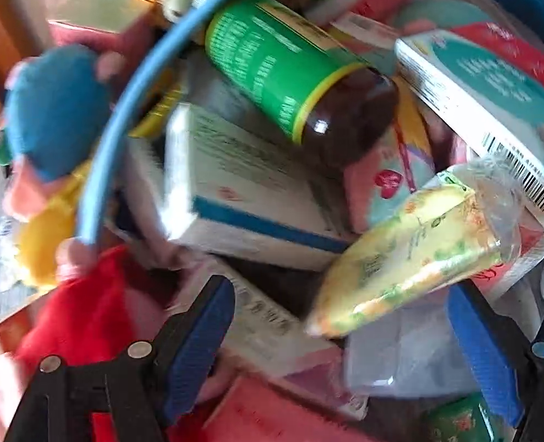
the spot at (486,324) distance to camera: 7.5 cm
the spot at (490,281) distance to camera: 13.3 cm
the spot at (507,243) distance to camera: 8.2 cm
